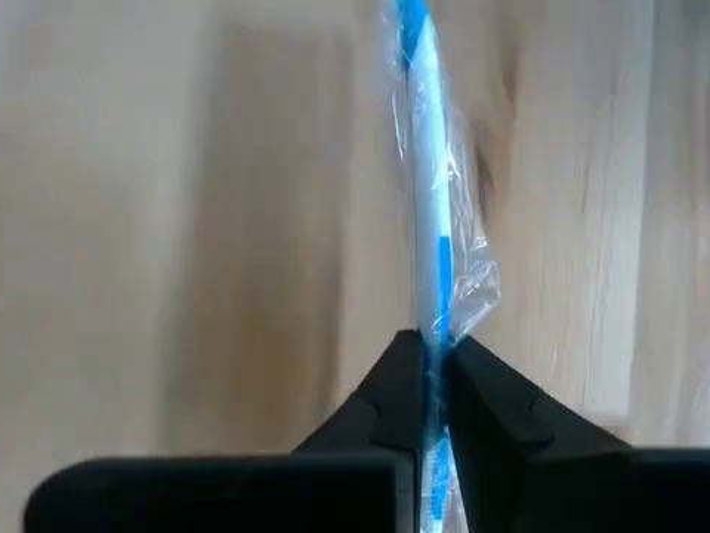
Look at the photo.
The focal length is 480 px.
Input: Estimate depth: the spot at pixel (586, 39).
a: 8cm
b: 3cm
c: 4cm
d: 13cm
Output: d
Input: Estimate depth: the spot at pixel (536, 345).
a: 22cm
b: 13cm
c: 7cm
Output: b
Input: Estimate depth: the spot at pixel (687, 418).
a: 13cm
b: 6cm
c: 3cm
Output: a
